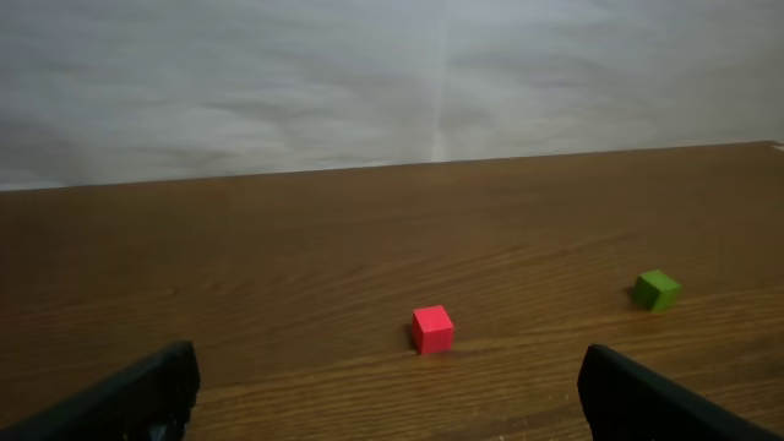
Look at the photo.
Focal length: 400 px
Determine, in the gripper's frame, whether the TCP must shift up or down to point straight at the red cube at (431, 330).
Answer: down
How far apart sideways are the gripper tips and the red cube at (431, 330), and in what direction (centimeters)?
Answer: right by 2.7cm
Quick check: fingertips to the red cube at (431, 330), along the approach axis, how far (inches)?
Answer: 6.7in
